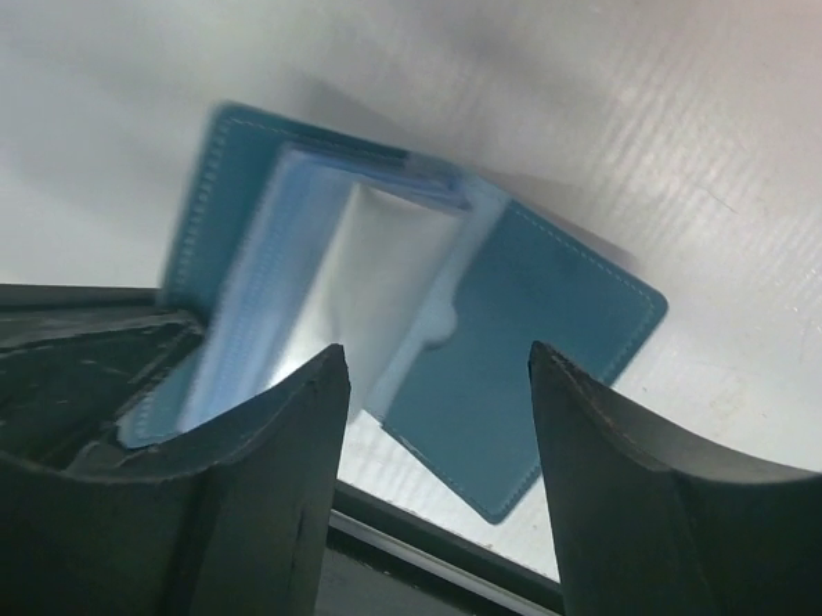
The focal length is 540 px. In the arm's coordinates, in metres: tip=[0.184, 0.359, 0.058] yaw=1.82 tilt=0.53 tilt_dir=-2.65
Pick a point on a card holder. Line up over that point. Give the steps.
Card holder: at (413, 263)
Where the gripper would land: (450, 299)
Error right in the picture ≈ -0.010 m
Error up in the picture ≈ 0.019 m
Picture right, in the arm's axes = (cos(yaw), sin(yaw)) = (cos(1.82), sin(1.82)) = (-0.247, 0.969)
Picture up, in the arm's axes = (-sin(yaw), cos(yaw)) = (-0.969, -0.247)
Move = error right × picture right + error up × picture up = -0.010 × (-0.247, 0.969) + 0.019 × (-0.969, -0.247) = (-0.016, -0.014) m
New position = tip + move = (0.184, 0.359) + (-0.016, -0.014) = (0.168, 0.345) m
Length of the move = √((-0.016)² + (-0.014)²) = 0.021 m
Lined up to begin with (within 0.02 m)? 0.021 ≥ 0.02, so no
